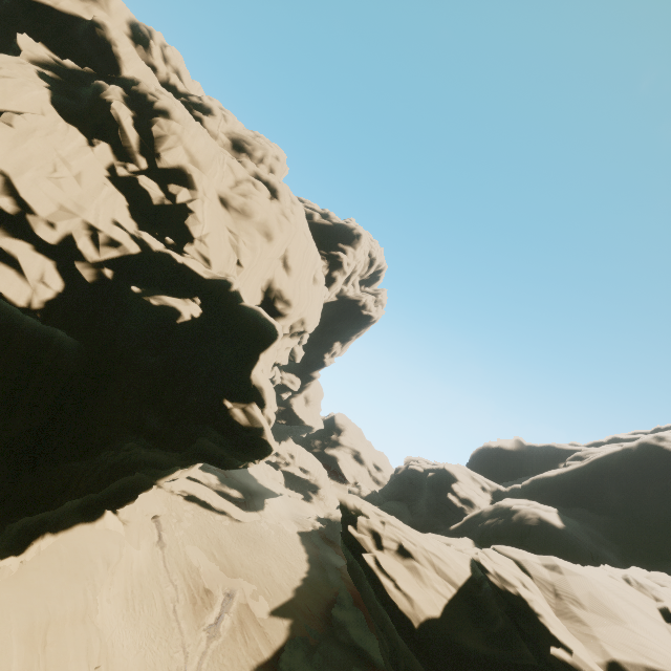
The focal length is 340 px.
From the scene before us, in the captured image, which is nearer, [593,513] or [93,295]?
[93,295]

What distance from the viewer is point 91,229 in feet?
44.6

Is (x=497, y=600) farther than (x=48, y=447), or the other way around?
(x=497, y=600)

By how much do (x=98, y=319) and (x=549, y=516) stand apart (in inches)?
1769

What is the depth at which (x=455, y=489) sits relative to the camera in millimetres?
46562

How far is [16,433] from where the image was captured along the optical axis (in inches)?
463

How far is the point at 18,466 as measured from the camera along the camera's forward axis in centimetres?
1200

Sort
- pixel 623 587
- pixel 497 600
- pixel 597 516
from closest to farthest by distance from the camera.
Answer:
pixel 497 600, pixel 623 587, pixel 597 516

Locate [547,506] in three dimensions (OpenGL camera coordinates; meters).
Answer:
(24.36, -19.67, -38.50)

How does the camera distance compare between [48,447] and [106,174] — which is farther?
[106,174]

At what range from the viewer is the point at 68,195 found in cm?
1395

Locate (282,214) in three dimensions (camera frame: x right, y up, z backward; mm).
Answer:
(-4241, 9700, -26875)

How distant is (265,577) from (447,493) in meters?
25.9

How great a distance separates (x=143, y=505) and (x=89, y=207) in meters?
31.2

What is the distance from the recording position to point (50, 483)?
13797mm

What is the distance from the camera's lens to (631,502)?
39562 millimetres

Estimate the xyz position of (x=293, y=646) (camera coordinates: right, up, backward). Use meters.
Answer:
(-3.70, -27.12, -29.27)

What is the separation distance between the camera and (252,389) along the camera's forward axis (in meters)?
14.7

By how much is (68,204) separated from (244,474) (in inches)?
1710

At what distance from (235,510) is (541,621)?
125 feet

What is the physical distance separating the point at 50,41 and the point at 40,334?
26.4 m

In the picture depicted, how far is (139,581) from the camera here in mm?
27891

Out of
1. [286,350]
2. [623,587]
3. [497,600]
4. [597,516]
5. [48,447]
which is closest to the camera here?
[48,447]
